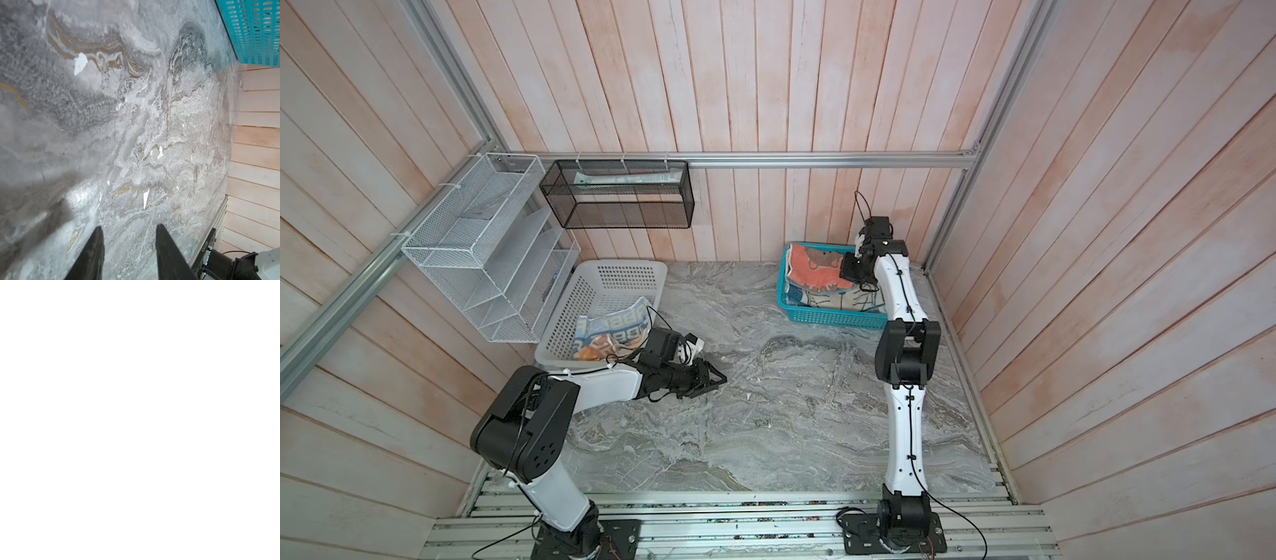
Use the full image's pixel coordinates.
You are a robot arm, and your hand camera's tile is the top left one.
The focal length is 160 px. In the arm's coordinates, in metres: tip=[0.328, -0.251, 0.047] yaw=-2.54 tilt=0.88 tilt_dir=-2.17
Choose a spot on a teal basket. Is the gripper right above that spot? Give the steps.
Teal basket: at (269, 32)
Where the gripper would land: (94, 212)
Error right in the picture ≈ 0.282 m
Error up in the picture ≈ 0.183 m
Picture right, in the arm's axes = (cos(yaw), sin(yaw)) = (cos(-2.54), sin(-2.54)) = (-0.824, -0.566)
Picture up, in the arm's axes = (-sin(yaw), cos(yaw)) = (0.566, -0.824)
Move = error right × picture right + error up × picture up = 0.282 × (-0.824, -0.566) + 0.183 × (0.566, -0.824) = (-0.129, -0.310) m
Target = tip + move = (0.328, -0.251) + (-0.129, -0.310) = (0.199, -0.561) m
Length of the move = √((-0.129)² + (-0.310)²) = 0.336 m
Lined up (within 0.02 m)? 0.336 ≥ 0.02, so no
